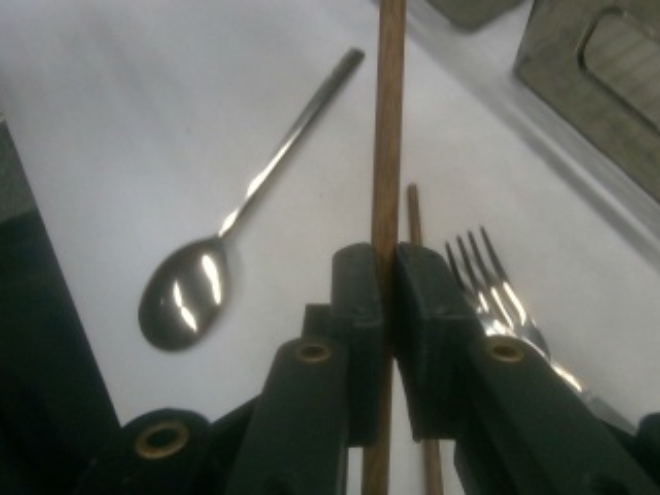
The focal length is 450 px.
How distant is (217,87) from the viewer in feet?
0.811

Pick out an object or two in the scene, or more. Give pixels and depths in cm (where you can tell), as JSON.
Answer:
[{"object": "brown chopstick", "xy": [386, 124]}, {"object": "fork", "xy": [491, 283], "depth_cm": 18.9}]

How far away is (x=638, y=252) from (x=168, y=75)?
0.832 ft

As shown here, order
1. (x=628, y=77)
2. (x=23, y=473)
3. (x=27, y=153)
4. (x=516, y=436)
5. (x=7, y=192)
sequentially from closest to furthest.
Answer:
(x=516, y=436) < (x=628, y=77) < (x=23, y=473) < (x=27, y=153) < (x=7, y=192)

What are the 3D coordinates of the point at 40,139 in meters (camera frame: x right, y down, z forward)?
(-0.156, -0.058, 0.245)

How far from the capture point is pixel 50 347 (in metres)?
0.241

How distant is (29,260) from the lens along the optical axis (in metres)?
0.294

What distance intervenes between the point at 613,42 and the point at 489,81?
68 mm

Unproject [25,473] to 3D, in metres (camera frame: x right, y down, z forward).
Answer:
(-0.137, 0.102, 0.205)

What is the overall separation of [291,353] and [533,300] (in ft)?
0.491

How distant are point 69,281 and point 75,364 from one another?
5.3cm

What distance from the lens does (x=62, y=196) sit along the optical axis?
9.01 inches

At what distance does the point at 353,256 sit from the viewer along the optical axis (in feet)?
0.288

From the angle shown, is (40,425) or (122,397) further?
(40,425)

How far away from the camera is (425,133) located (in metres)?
0.222

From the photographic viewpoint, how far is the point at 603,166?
0.205 metres

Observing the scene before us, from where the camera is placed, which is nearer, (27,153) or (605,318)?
(605,318)

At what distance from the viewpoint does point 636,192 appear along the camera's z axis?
19.8cm
